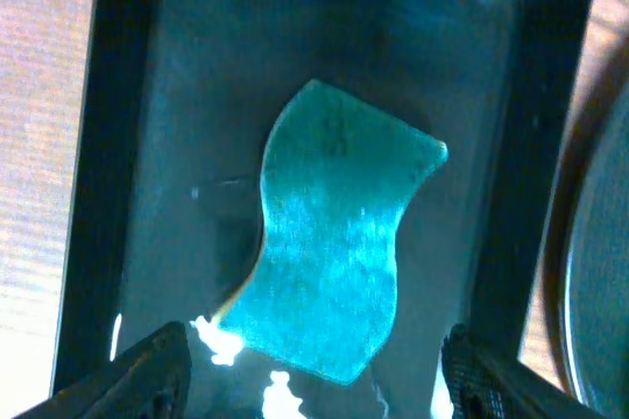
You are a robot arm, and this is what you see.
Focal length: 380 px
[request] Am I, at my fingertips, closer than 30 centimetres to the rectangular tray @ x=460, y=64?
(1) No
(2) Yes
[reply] 2
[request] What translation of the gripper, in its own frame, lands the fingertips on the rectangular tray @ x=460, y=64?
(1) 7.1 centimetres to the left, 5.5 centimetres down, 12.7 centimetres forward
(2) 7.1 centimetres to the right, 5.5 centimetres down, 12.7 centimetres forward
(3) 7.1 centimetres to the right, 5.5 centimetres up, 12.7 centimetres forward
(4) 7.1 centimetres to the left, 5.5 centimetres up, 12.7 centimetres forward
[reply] 3
